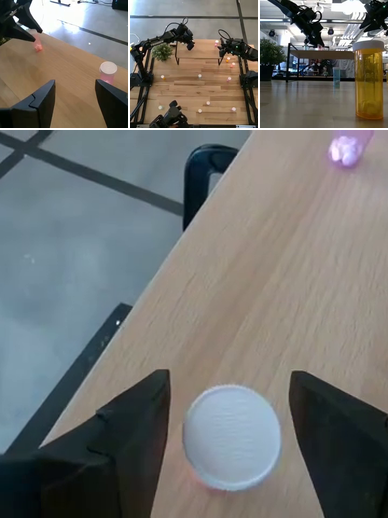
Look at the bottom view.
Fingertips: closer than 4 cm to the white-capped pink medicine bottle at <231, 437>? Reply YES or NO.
YES.

